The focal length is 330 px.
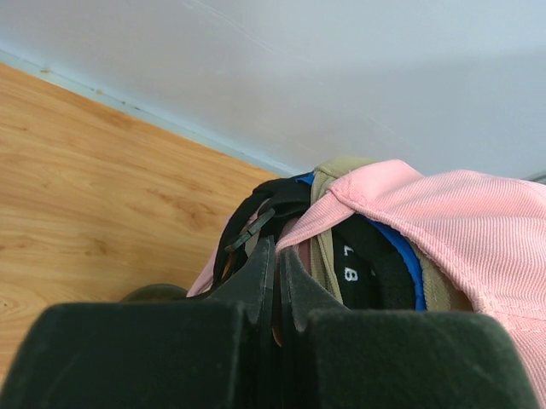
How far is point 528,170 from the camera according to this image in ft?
2.62

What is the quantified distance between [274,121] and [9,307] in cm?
49.3

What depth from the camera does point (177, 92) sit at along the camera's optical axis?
0.58 meters

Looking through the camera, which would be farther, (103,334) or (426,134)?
(426,134)

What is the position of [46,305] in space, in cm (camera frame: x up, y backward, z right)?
(-12.5, -41.8, -29.4)

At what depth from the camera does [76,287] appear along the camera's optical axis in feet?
1.46

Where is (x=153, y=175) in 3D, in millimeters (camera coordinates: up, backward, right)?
(56, -572, -214)

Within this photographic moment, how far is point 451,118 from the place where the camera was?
635 millimetres

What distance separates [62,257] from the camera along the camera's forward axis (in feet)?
1.46

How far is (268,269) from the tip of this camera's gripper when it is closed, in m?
0.04

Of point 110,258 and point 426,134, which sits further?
point 426,134

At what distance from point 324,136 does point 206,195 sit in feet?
0.88

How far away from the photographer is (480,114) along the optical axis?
24.51 inches

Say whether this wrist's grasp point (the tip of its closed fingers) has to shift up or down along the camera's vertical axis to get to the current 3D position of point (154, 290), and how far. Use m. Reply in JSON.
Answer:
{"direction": "down", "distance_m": 0.104}

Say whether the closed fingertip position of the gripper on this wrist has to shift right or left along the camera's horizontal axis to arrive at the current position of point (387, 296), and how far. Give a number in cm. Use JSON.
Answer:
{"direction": "right", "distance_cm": 4.8}

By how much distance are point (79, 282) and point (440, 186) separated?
466mm

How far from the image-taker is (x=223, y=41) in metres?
0.48

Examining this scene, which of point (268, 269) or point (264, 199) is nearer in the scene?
point (268, 269)

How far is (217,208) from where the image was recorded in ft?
2.07

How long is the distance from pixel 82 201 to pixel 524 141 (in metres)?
0.84

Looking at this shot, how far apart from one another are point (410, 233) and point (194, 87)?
0.51 m

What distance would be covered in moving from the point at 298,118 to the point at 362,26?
0.21 metres

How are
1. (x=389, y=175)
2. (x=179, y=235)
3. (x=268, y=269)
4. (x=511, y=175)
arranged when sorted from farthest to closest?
1. (x=511, y=175)
2. (x=179, y=235)
3. (x=389, y=175)
4. (x=268, y=269)

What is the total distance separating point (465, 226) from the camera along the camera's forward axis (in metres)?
0.14

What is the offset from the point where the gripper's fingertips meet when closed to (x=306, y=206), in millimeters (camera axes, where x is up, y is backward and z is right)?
(19, -14, 15)

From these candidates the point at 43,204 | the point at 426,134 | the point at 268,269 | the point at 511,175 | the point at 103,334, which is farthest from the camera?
the point at 511,175

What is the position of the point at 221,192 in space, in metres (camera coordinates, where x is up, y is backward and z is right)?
(0.028, -0.649, -0.111)
